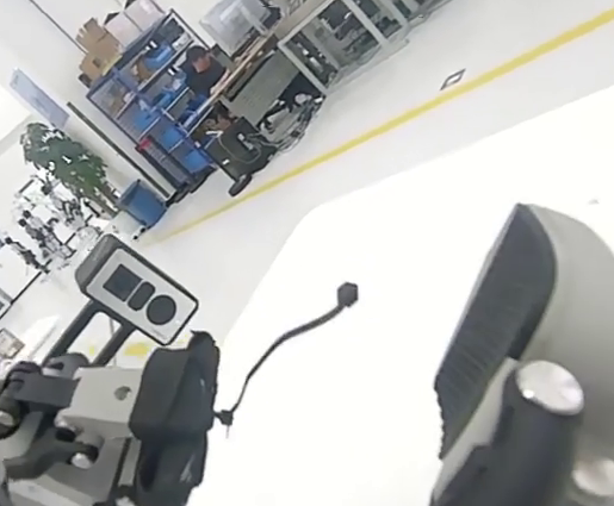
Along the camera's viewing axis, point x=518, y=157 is 2 feet out.
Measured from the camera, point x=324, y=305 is 2 feet away.
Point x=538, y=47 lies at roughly 8 feet from the camera.
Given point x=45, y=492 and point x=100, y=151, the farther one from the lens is point x=100, y=151.
